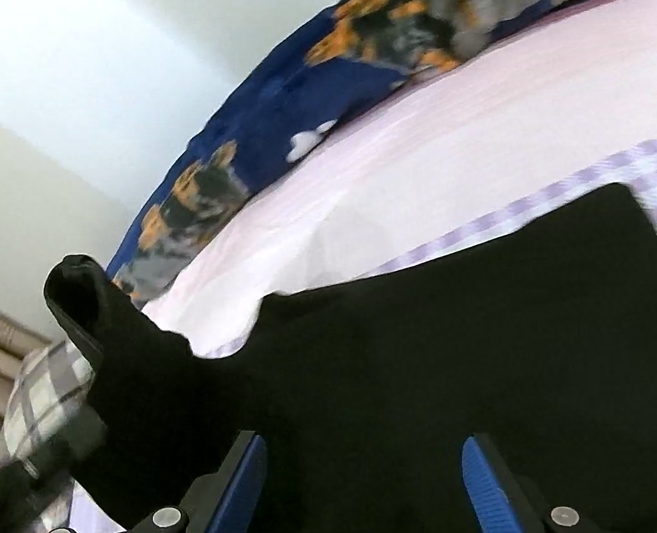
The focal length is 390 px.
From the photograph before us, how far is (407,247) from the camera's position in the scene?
278 mm

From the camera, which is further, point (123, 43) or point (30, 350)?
point (30, 350)

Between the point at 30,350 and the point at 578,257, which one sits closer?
the point at 578,257

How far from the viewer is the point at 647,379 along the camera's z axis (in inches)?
4.66

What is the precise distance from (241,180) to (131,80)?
0.289 meters

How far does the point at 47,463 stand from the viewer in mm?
115

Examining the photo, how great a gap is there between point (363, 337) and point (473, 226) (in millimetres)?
103

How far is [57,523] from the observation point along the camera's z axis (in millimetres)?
500

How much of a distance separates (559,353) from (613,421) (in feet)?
0.132

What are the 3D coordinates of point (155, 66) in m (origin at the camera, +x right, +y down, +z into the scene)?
(-0.271, -0.323, 0.518)

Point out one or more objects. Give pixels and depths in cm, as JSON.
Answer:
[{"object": "checked pillow", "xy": [44, 389], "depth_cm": 71.6}]

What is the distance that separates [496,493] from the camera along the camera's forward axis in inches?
3.00

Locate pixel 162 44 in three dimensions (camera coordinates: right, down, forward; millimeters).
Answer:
(-255, -348, 492)

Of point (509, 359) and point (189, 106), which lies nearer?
point (509, 359)

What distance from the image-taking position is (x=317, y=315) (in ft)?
0.866

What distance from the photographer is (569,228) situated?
179 millimetres

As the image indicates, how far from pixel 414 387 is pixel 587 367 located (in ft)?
0.287

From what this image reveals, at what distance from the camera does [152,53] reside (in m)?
0.501
